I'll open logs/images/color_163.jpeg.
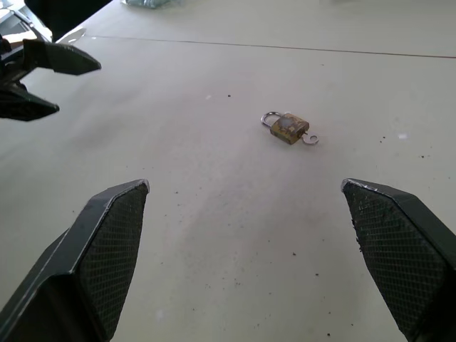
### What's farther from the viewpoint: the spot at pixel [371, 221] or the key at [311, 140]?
The key at [311, 140].

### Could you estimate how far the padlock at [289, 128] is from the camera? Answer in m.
0.225 metres.

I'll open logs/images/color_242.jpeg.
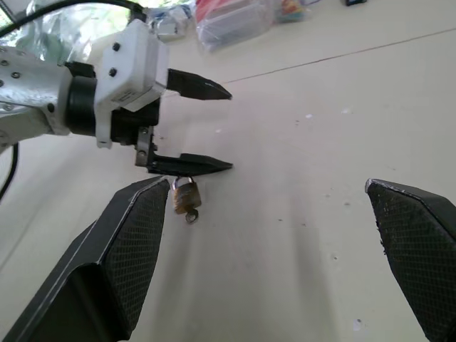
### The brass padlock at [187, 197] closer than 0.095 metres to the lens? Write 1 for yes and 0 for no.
0

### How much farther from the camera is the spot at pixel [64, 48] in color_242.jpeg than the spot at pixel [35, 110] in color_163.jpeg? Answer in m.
0.300 metres.

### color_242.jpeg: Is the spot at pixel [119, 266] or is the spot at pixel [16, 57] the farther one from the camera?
The spot at pixel [16, 57].

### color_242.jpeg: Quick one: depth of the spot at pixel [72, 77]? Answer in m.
0.205 metres.

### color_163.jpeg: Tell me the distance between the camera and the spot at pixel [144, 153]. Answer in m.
0.277 metres.

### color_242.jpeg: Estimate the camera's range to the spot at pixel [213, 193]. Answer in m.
0.232 metres.

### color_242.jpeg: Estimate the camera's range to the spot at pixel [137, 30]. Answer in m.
0.171 metres.

